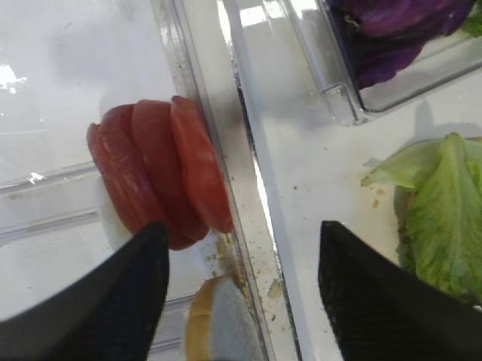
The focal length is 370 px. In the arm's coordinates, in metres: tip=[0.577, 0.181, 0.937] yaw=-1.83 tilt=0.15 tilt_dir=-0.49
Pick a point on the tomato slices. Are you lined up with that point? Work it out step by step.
Tomato slices: at (162, 180)
Spot straight below the gripper: (235, 170)
Error right in the image: about -0.035 m
Error up in the image: about 0.010 m, ignoring height (the point only appears below the landing spot because of the viewpoint)
Image right, in the arm's axes = (cos(yaw), sin(yaw)) = (cos(-1.83), sin(-1.83)) = (-0.256, -0.967)
Image up, in the arm's axes = (-sin(yaw), cos(yaw)) = (0.967, -0.256)
Move = error right * image right + error up * image up = -0.035 * (-0.256, -0.967) + 0.010 * (0.967, -0.256) = (0.019, 0.031) m
Goal = tip + move = (0.577, 0.181) + (0.019, 0.031) = (0.596, 0.212) m
Length of the move = sqrt(0.019^2 + 0.031^2) = 0.036 m
Lined up (within 0.02 m)? 0.036 >= 0.02, so no
